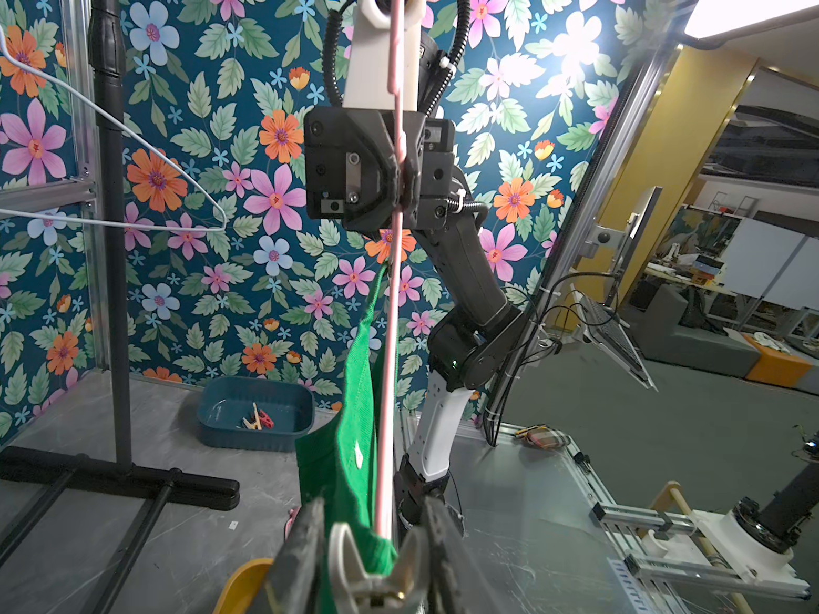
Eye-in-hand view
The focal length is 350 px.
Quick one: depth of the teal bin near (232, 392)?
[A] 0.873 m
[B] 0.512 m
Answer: [A] 0.873 m
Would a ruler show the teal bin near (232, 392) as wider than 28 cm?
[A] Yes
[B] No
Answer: [B] No
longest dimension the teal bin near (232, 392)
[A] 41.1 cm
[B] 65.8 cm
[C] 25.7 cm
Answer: [C] 25.7 cm
